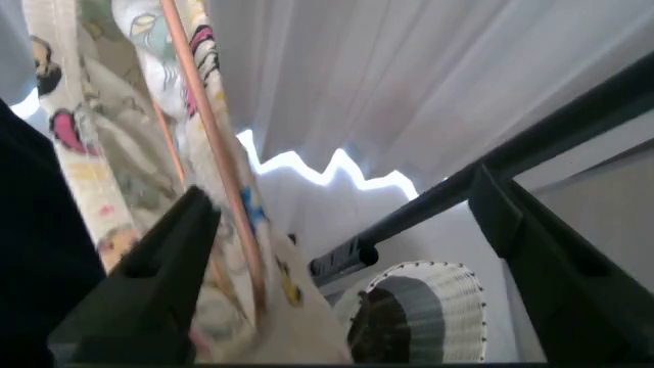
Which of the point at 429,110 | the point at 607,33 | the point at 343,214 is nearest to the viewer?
the point at 607,33

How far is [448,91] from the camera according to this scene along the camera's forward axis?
91.5 cm

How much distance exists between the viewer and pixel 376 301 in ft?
3.551

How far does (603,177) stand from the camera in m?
1.100

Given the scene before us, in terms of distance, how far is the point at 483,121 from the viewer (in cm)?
101.4

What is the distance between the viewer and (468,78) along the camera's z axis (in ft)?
2.826

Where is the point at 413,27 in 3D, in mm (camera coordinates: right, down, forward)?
(196, -351, 738)

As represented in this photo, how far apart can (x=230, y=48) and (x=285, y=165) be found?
19.40 inches

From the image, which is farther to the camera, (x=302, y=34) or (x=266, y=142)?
(x=266, y=142)

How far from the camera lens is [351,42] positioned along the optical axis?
792 millimetres

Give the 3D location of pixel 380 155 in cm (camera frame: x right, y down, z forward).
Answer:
(20.8, -10.6, 125.8)

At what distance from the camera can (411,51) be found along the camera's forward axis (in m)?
0.804

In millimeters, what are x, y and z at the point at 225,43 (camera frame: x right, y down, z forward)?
(-253, -354, 828)

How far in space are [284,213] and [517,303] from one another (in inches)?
39.03

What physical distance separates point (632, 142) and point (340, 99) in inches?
35.24

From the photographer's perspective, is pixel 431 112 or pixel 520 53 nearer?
pixel 520 53

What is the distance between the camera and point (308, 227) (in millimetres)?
1199

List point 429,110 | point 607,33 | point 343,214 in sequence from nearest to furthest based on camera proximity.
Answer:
point 607,33, point 429,110, point 343,214

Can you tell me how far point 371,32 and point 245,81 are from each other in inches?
15.63

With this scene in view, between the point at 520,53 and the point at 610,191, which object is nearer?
the point at 520,53

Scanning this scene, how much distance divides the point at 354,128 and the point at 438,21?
47.5 centimetres

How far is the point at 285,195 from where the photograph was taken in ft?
3.955

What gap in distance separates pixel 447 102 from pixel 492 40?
0.774ft
